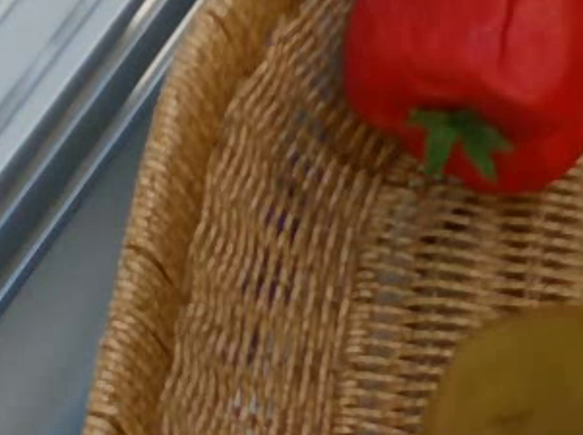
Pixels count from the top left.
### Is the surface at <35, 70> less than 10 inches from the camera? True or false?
False

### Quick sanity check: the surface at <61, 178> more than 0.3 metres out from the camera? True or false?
True

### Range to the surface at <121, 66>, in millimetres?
That's 427 millimetres.

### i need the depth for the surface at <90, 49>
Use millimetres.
Roughly 428 millimetres.

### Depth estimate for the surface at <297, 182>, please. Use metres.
0.366 metres from the camera.

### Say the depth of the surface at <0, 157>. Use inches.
16.3 inches, roughly.

